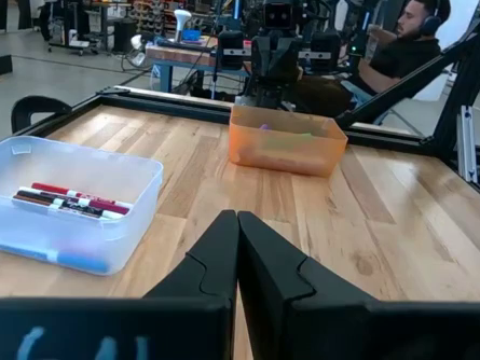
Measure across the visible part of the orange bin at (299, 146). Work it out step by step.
Actual size ≈ 17.8 cm
Edge pixels: (230, 133), (344, 149)
Size in pixels = sqrt((344 - 230)^2 + (149 - 133)^2) = 115 px
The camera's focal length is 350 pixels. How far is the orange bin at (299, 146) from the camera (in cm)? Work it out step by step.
Distance from the camera = focal length * actual size / size in pixels = 350 * 17.8 / 115 = 54.2 cm
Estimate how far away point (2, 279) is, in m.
0.30
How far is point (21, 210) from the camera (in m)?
0.29
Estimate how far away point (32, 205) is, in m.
0.29
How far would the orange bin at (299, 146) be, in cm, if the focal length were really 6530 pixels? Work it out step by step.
Distance from the camera = focal length * actual size / size in pixels = 6530 * 17.8 / 115 = 1010.7 cm
